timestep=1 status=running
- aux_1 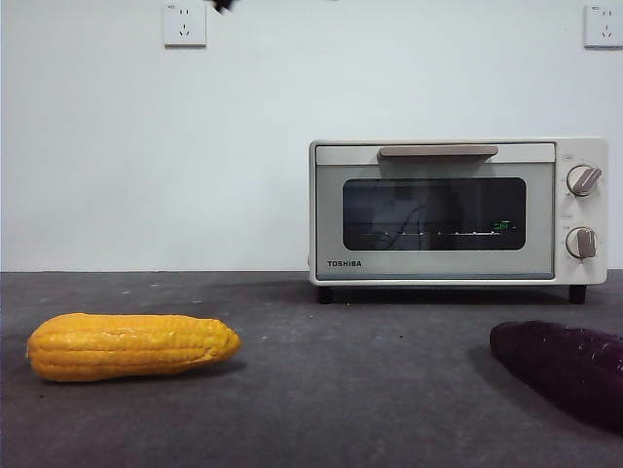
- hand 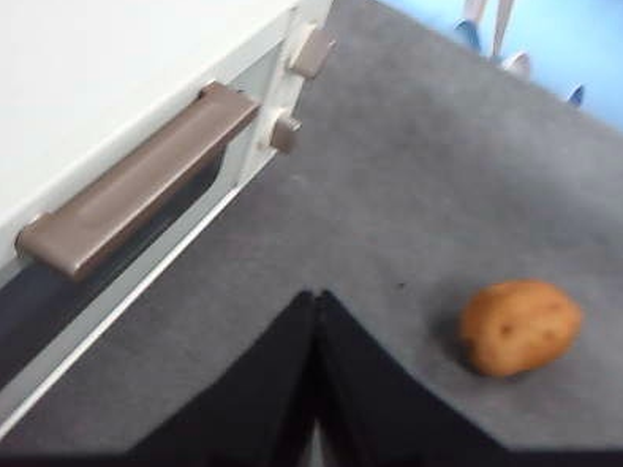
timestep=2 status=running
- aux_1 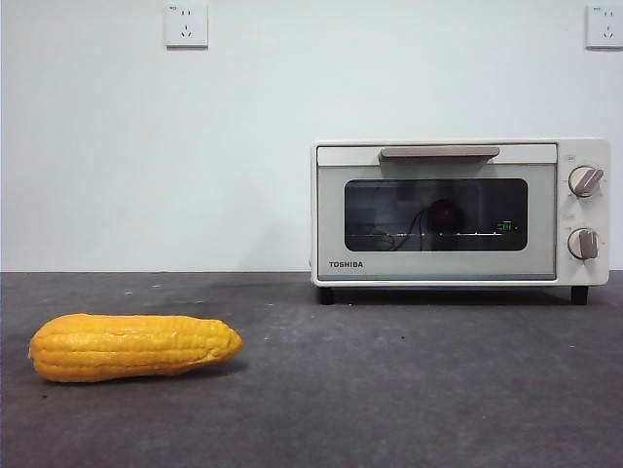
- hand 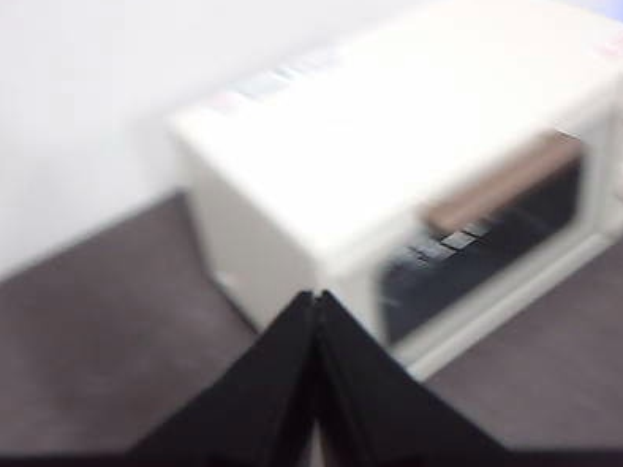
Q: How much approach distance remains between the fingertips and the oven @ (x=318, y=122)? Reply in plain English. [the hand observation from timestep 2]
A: Moving straight along its axis, the tool tip reaches the level of the oven @ (x=318, y=122) after 41 centimeters.
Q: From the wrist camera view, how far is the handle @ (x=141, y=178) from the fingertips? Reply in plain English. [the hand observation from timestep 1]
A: The handle @ (x=141, y=178) is located 20 centimeters from the end effector's fingertips.
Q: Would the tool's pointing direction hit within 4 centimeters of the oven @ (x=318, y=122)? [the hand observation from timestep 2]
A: Nope
